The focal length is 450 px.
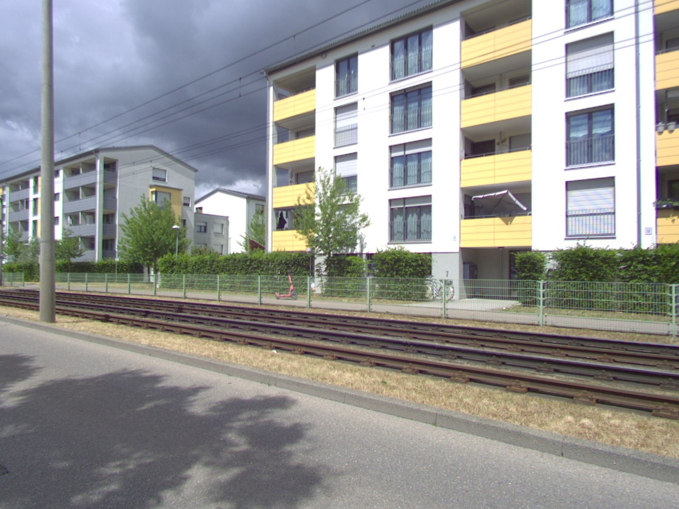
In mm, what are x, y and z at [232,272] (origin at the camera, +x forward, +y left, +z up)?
(25884, 6283, -1036)

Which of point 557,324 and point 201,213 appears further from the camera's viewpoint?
point 201,213

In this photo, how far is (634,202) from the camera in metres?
17.6

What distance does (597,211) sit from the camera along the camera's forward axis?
18415 millimetres

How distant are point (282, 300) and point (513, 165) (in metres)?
11.5

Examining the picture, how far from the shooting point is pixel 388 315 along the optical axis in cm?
1473

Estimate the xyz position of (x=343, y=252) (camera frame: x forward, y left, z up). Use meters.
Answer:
(23.12, -0.14, 0.10)

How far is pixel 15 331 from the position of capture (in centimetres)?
996

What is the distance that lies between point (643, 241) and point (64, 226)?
5364 centimetres

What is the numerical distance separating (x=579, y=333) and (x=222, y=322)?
975cm

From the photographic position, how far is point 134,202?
4785 centimetres

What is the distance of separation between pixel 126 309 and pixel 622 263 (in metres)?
17.8

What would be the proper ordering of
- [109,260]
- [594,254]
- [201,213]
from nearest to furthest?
[594,254], [109,260], [201,213]

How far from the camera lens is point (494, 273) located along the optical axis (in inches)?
886

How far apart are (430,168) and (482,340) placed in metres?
13.2

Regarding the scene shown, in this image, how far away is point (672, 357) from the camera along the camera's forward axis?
8863 millimetres

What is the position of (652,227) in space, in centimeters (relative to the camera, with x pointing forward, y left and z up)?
(1724, -1118, 96)

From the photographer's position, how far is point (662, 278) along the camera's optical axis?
14.5 m

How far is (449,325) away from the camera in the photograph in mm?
12771

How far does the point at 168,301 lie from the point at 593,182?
61.8 ft

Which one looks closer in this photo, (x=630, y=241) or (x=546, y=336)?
(x=546, y=336)

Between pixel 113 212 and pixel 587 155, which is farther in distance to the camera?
pixel 113 212

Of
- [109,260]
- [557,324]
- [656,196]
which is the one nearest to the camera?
[557,324]
